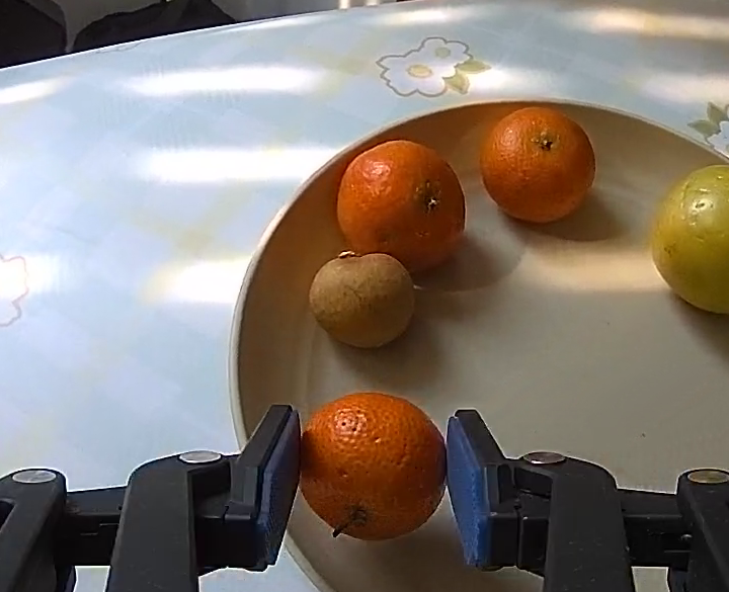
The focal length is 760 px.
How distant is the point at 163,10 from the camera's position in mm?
949

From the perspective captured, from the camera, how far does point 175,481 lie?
0.101 m

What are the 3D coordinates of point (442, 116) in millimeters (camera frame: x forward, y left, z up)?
(249, -26, 60)

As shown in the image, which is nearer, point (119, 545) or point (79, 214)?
point (119, 545)

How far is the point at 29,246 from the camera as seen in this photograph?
24.5 centimetres

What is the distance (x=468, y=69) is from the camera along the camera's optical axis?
307 millimetres

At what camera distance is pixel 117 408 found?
0.702 ft

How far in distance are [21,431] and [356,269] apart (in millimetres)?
111

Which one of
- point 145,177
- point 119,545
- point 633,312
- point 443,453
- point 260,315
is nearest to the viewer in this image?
point 119,545

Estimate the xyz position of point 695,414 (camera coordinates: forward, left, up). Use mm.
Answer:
(216, -101, -38)

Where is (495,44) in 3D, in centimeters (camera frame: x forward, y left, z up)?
(31.9, -5.8, 11.1)

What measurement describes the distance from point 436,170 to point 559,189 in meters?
0.043

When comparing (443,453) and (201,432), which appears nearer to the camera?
(443,453)

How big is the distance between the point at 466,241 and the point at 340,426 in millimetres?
112

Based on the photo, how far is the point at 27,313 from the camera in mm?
230

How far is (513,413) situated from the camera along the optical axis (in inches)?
8.49

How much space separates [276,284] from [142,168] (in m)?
0.089

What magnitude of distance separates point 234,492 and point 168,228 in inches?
6.27

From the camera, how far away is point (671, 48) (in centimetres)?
32.5

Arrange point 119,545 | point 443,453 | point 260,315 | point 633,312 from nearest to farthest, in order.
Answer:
1. point 119,545
2. point 443,453
3. point 260,315
4. point 633,312

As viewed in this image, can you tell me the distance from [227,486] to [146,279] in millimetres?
142

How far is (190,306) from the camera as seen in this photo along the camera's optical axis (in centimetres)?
23.5

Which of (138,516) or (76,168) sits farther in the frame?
(76,168)
